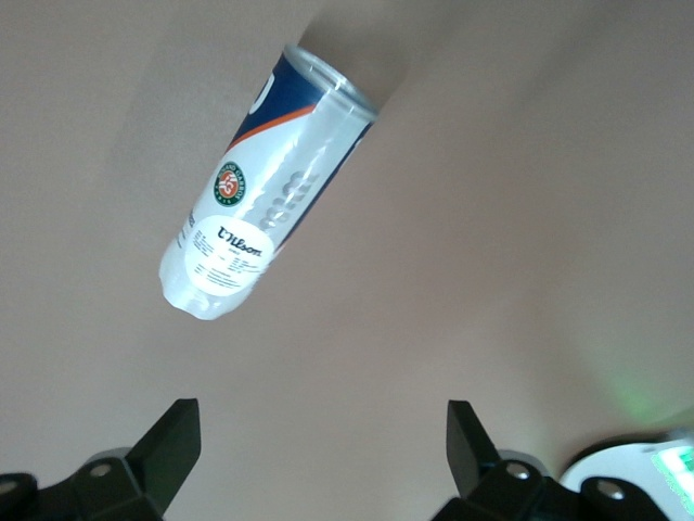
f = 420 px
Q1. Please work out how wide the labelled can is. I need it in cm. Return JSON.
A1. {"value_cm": 6.6}

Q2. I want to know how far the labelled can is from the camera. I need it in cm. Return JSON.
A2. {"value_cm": 25.5}

